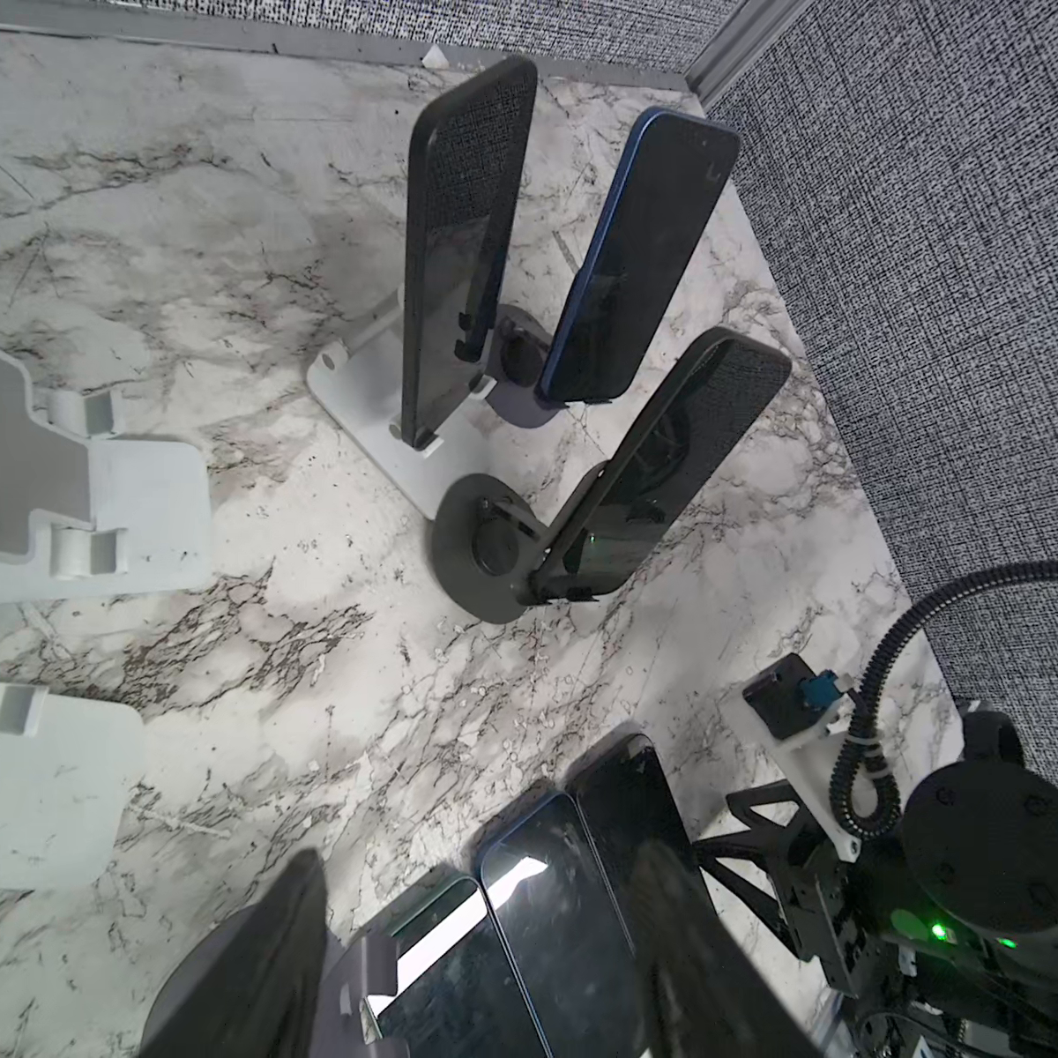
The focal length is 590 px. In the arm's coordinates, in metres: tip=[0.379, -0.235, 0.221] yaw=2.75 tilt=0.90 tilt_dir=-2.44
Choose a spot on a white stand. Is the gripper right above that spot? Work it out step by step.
White stand: at (20, 509)
Where the gripper would land: (236, 792)
Gap right in the picture ≈ -0.088 m
Gap up in the picture ≈ 0.088 m
Picture right, in the arm's axes = (cos(yaw), sin(yaw)) = (cos(2.75), sin(2.75)) = (-0.924, 0.382)
Picture up, in the arm's axes = (-sin(yaw), cos(yaw)) = (-0.382, -0.924)
Move = gap right × picture right + gap up × picture up = -0.088 × (-0.924, 0.382) + 0.088 × (-0.382, -0.924) = (0.048, -0.115) m
Target = tip + move = (0.379, -0.235) + (0.048, -0.115) = (0.427, -0.350) m
Distance to move = √(0.048² + (-0.115)²) = 0.125 m
Lined up (within 0.02 m)? 0.125 ≥ 0.02, so no
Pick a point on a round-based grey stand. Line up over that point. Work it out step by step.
Round-based grey stand: at (490, 534)
Where the gripper would land: (236, 792)
Gap right in the picture ≈ 0.128 m
Gap up in the picture ≈ 0.131 m
Picture right, in the arm's axes = (cos(yaw), sin(yaw)) = (cos(2.75), sin(2.75)) = (-0.924, 0.382)
Picture up, in the arm's axes = (-sin(yaw), cos(yaw)) = (-0.382, -0.924)
Move = gap right × picture right + gap up × picture up = 0.128 × (-0.924, 0.382) + 0.131 × (-0.382, -0.924) = (-0.168, -0.072) m
Target = tip + move = (0.379, -0.235) + (-0.168, -0.072) = (0.211, -0.307) m
Distance to move = √((-0.168)² + (-0.072)²) = 0.183 m
Lined up already (within 0.02 m)? 0.183 ≥ 0.02, so no
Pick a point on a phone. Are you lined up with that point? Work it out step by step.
Phone: at (678, 152)
Where the gripper would land: (236, 792)
Gap right in the picture ≈ 0.144 m
Gap up in the picture ≈ 0.273 m
Picture right, in the arm's axes = (cos(yaw), sin(yaw)) = (cos(2.75), sin(2.75)) = (-0.924, 0.382)
Picture up, in the arm's axes = (-sin(yaw), cos(yaw)) = (-0.382, -0.924)
Move = gap right × picture right + gap up × picture up = 0.144 × (-0.924, 0.382) + 0.273 × (-0.382, -0.924) = (-0.237, -0.197) m
Target = tip + move = (0.379, -0.235) + (-0.237, -0.197) = (0.142, -0.432) m
Distance to move = √((-0.237)² + (-0.197)²) = 0.308 m
Lined up (within 0.02 m)? 0.308 ≥ 0.02, so no
